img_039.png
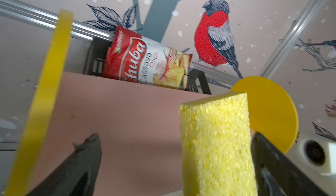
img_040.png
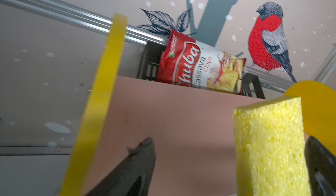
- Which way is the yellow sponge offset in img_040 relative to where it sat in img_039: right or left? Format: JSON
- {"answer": "right"}
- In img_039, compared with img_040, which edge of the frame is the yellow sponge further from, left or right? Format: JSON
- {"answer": "right"}
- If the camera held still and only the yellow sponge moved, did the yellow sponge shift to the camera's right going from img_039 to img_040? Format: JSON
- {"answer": "yes"}
